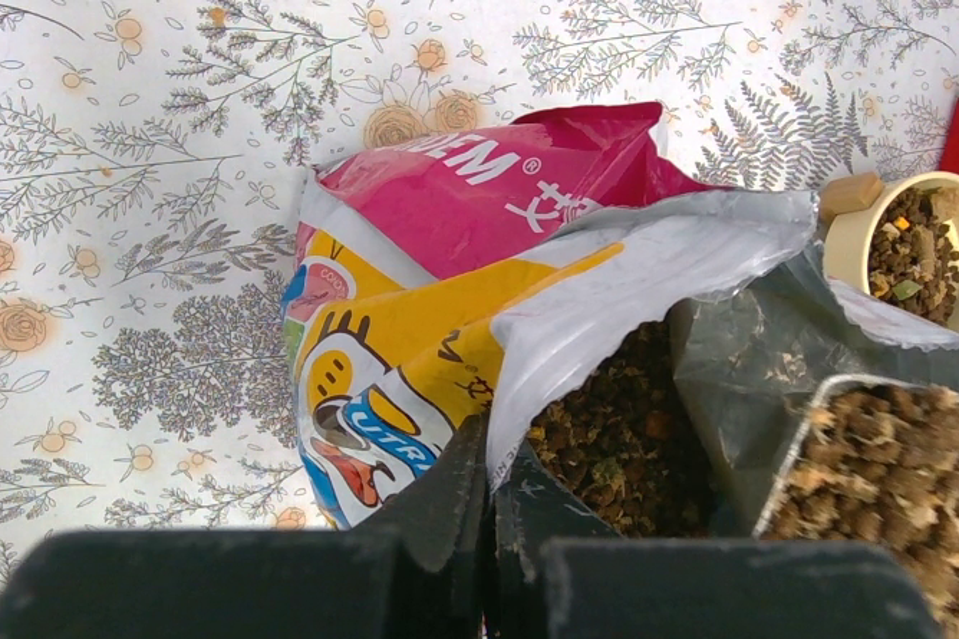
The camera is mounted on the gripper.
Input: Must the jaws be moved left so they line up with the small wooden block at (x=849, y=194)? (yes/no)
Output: no
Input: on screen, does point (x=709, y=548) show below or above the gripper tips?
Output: Point (x=709, y=548) appears below the gripper tips in the photo.
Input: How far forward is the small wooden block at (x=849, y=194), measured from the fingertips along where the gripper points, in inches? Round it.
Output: 11 in more.
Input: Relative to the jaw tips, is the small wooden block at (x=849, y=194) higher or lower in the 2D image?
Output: The small wooden block at (x=849, y=194) is higher in the 2D image.
